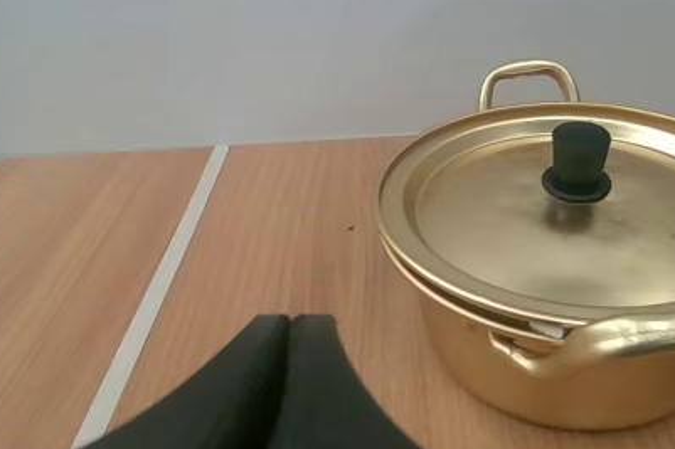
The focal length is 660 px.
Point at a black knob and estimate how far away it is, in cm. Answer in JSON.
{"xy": [578, 179], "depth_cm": 26.3}
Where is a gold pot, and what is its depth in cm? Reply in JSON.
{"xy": [589, 296], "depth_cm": 22.4}
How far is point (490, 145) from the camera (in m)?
0.332
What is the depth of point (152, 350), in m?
0.320
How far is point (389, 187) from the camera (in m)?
0.300
